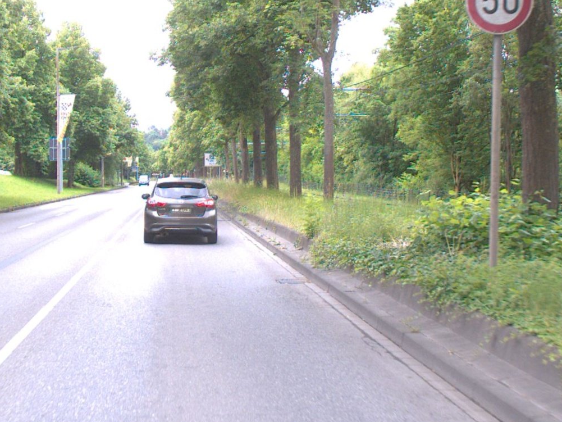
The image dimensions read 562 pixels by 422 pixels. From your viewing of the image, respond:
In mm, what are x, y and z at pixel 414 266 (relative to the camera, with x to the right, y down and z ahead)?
(1543, 613, 10778)

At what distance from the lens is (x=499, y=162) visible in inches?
2105

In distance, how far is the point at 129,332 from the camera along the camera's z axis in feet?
29.1

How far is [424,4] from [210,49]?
2619 cm

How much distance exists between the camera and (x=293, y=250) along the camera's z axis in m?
17.8

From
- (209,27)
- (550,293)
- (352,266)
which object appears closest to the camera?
(550,293)

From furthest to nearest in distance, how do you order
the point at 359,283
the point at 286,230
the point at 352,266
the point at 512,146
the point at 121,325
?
the point at 512,146 → the point at 286,230 → the point at 352,266 → the point at 359,283 → the point at 121,325

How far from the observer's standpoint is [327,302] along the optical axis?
1145 cm

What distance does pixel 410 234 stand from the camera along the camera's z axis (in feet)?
46.0

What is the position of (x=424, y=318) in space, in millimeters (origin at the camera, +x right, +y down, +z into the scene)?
(1400, 1005, 9160)

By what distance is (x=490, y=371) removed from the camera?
270 inches

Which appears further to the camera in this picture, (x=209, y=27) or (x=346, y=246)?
(x=209, y=27)

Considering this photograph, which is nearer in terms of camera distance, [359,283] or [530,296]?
[530,296]

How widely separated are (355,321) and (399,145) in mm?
71945

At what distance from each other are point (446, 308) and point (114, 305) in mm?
4071

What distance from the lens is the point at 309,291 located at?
1254cm

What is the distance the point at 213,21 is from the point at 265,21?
1.94 m

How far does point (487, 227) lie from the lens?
1210cm

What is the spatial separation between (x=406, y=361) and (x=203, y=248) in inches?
480

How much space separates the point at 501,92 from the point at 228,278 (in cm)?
3784

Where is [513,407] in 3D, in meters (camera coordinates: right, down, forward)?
(1.48, 1.19, 6.02)

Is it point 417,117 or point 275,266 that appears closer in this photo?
point 275,266

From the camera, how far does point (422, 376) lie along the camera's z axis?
728cm
